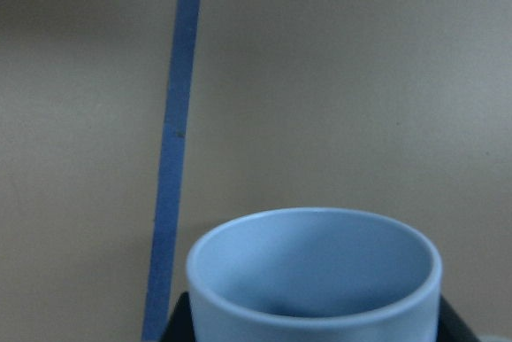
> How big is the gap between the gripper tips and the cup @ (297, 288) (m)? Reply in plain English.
Straight-line range from the fingertips to the cup @ (297, 288): 0.008 metres.
